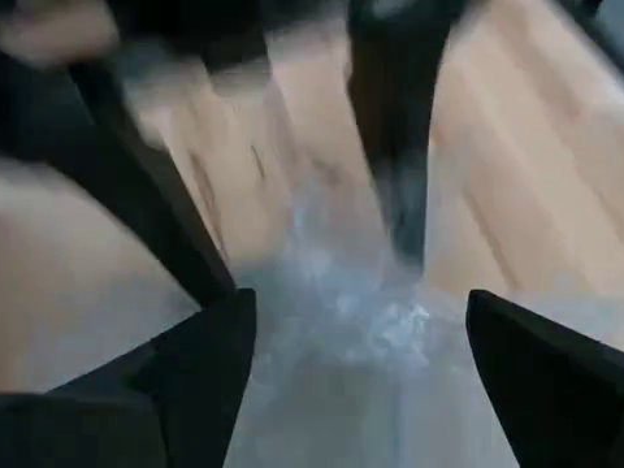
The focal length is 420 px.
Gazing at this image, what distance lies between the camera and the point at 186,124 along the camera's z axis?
295 millimetres

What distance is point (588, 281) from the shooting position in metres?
0.220

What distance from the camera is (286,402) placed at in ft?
0.687

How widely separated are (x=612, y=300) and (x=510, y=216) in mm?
68

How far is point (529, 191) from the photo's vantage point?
0.246m

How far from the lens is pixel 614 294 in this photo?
215mm

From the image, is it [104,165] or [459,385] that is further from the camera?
[459,385]

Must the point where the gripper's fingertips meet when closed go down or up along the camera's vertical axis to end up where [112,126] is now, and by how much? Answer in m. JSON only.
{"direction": "up", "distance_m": 0.046}

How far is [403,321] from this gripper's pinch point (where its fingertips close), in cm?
11.6

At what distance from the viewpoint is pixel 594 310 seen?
21.3 cm

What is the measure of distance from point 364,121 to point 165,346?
0.096 metres

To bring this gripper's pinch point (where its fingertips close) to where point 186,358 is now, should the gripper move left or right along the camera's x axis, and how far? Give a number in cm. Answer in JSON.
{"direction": "left", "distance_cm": 3.5}

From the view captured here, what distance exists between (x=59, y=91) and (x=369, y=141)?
0.281 ft

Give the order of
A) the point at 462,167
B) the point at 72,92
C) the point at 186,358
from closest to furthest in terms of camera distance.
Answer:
the point at 186,358 < the point at 72,92 < the point at 462,167

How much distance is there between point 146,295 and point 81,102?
0.163 m

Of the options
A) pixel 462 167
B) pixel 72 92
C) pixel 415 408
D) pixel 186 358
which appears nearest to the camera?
pixel 186 358

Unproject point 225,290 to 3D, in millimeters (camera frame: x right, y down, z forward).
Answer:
(-25, 16, 123)

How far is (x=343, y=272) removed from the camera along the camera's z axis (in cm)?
22.8

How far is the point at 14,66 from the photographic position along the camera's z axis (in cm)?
9.2

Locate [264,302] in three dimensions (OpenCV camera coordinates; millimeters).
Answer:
(-26, 37, 232)

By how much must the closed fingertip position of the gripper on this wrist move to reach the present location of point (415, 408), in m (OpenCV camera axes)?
(0.036, 0.065, 0.093)

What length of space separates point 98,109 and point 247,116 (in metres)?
0.199

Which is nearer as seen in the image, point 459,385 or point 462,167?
point 459,385

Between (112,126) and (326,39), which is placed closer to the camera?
(112,126)

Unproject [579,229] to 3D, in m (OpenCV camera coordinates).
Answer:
(0.153, -0.003, 0.233)

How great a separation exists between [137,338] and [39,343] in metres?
0.055

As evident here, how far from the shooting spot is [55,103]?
0.096 meters
